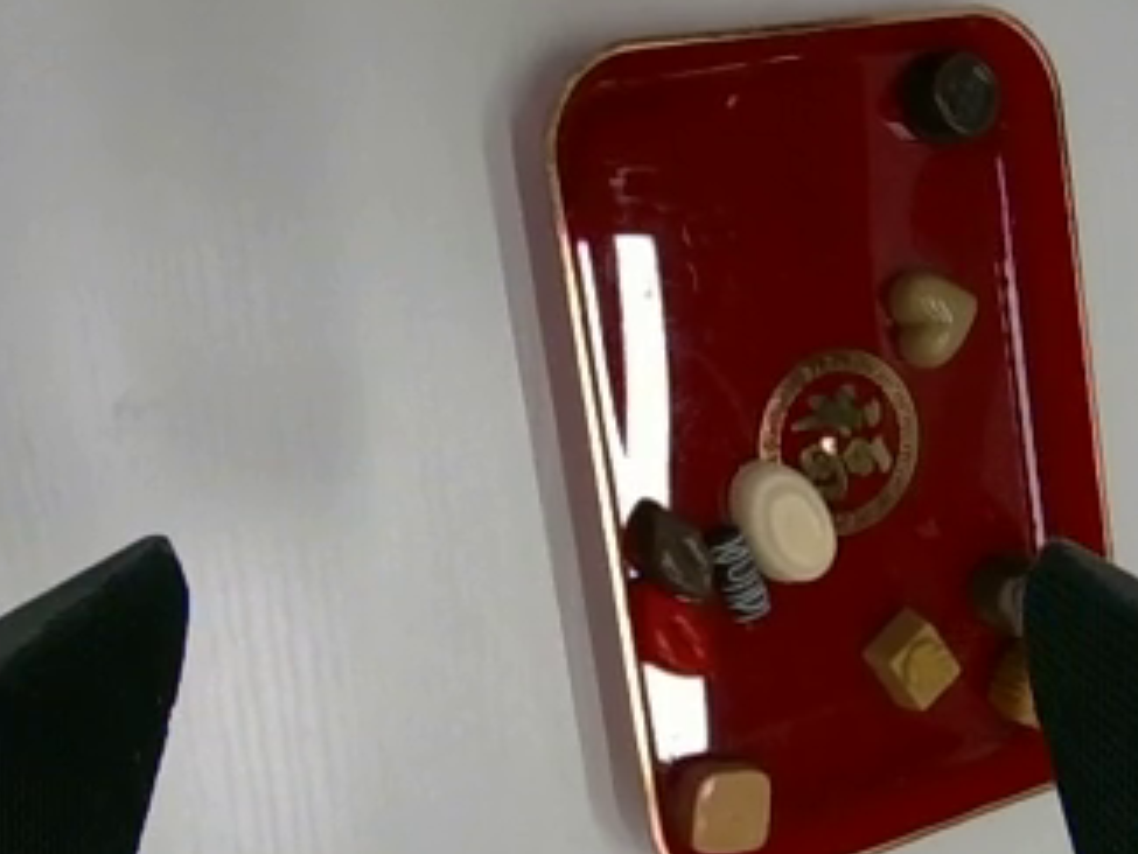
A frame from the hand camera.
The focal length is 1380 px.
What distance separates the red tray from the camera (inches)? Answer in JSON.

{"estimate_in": 15}

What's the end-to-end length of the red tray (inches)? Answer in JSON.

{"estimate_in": 9}

